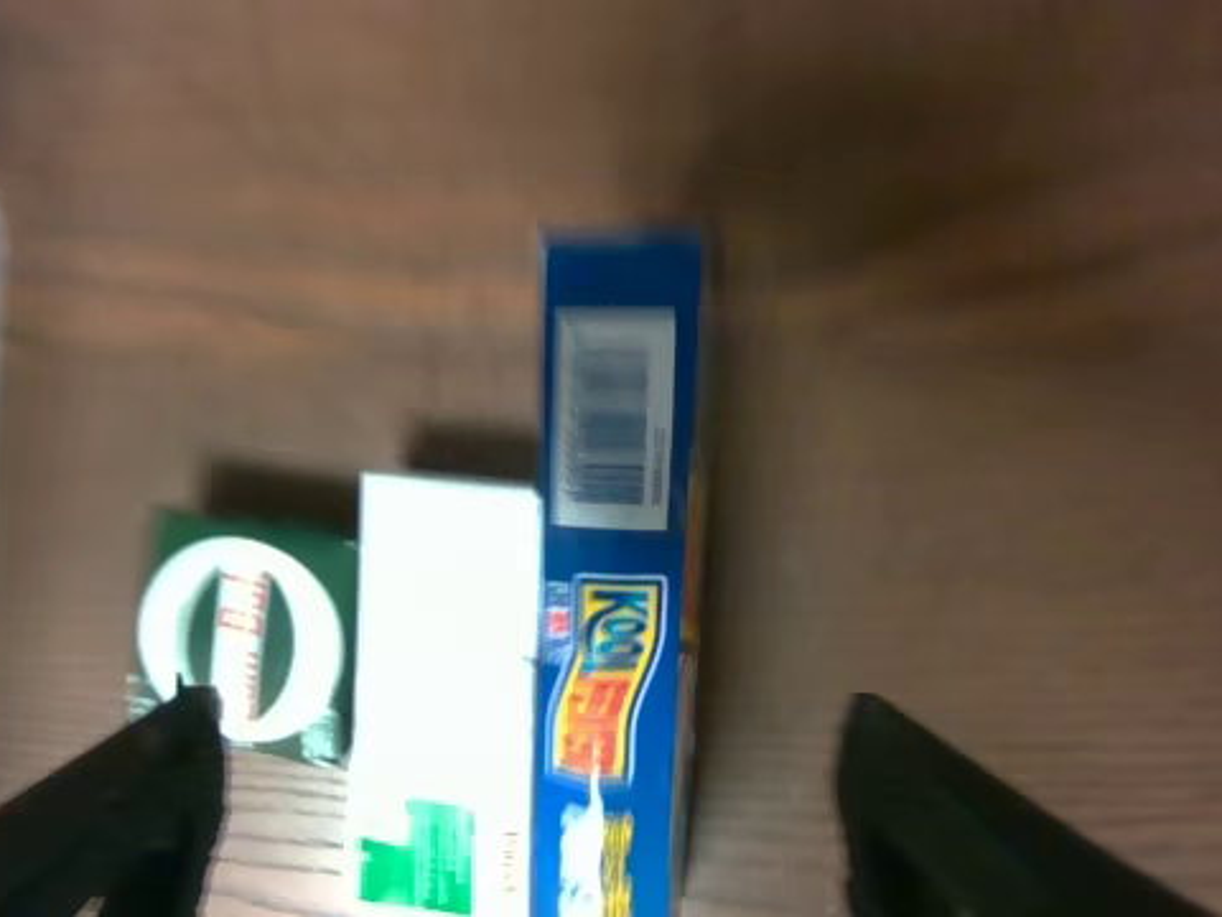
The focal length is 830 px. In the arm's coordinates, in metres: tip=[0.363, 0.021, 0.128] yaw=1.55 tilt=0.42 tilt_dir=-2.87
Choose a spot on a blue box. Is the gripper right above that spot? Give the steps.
Blue box: pixel (625, 383)
Where the gripper would land: (560, 665)
Error right in the image: about 0.010 m
Error up in the image: about 0.045 m
Image right, in the arm's axes = (cos(yaw), sin(yaw)) = (cos(1.55), sin(1.55)) = (0.021, 1.000)
Image up, in the arm's axes = (-sin(yaw), cos(yaw)) = (-1.000, 0.021)
Move = error right * image right + error up * image up = 0.010 * (0.021, 1.000) + 0.045 * (-1.000, 0.021) = (-0.045, 0.011) m
Target = tip + move = (0.363, 0.021) + (-0.045, 0.011) = (0.318, 0.032) m
Distance to move = sqrt((-0.045)^2 + 0.011^2) = 0.046 m
Lined up (within 0.02 m)? 0.046 >= 0.02, so no
